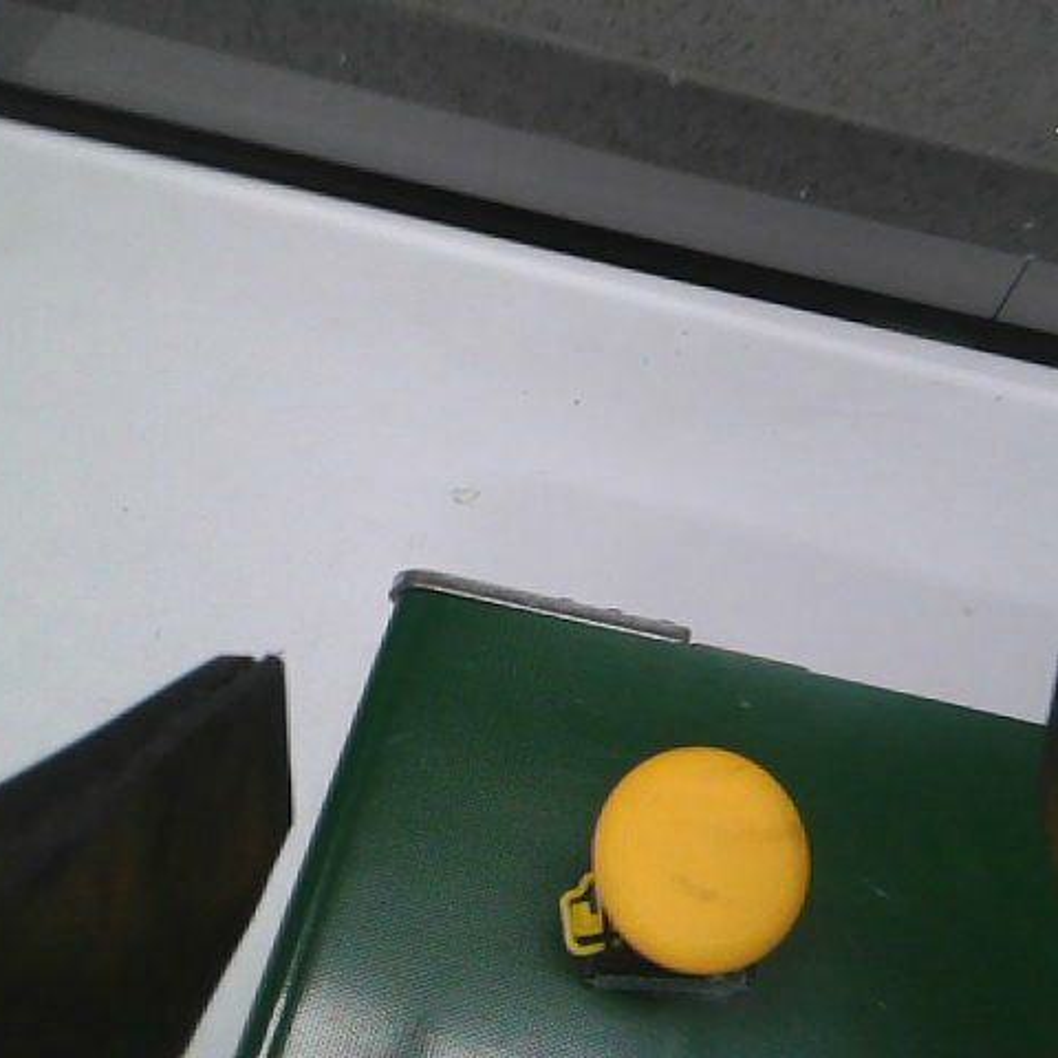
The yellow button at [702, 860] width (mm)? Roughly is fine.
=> Approximately 41 millimetres.
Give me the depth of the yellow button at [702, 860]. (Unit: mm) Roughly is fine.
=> Approximately 203 millimetres.
